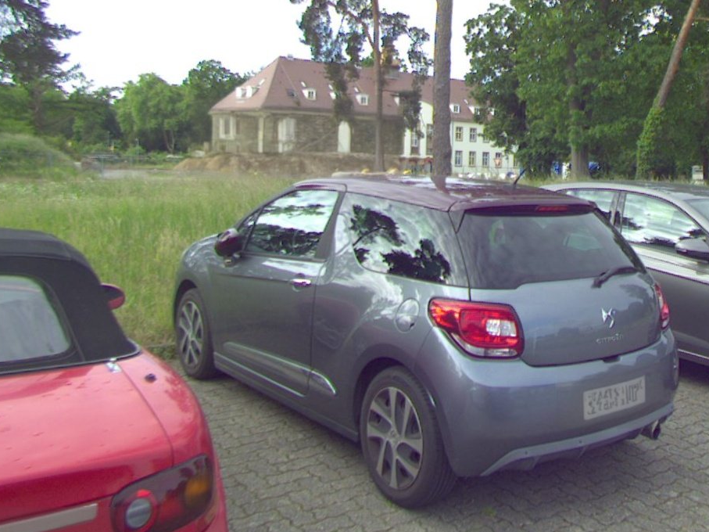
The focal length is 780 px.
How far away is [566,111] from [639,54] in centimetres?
509

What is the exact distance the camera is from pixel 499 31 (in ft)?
227

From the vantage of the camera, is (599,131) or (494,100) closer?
(599,131)

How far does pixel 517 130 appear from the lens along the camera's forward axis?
6861cm

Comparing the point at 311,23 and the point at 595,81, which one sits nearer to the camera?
the point at 595,81

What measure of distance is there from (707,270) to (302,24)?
49.0 meters

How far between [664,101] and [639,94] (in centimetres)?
253

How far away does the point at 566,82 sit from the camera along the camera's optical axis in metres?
42.5

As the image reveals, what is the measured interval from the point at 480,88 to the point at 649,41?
27244mm

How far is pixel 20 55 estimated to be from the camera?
44450mm

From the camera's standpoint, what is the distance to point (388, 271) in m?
3.78

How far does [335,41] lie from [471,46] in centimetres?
1936

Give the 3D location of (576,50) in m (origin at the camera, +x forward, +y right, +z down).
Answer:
(39.69, 11.93, -11.10)

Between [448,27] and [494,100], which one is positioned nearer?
[448,27]

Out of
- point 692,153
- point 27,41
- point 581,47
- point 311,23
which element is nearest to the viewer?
point 581,47

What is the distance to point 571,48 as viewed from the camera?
4186 centimetres

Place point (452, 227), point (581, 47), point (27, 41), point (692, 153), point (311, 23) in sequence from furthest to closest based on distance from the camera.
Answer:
point (692, 153)
point (311, 23)
point (27, 41)
point (581, 47)
point (452, 227)

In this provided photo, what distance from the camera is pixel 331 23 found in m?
53.6

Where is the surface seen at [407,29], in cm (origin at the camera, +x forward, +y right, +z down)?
(5250, 374, -1570)

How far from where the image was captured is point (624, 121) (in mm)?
41008

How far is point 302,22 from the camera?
168 ft

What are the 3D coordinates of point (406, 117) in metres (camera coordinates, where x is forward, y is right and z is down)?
(52.34, 3.67, -9.72)

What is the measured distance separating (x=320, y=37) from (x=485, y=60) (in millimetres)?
20401
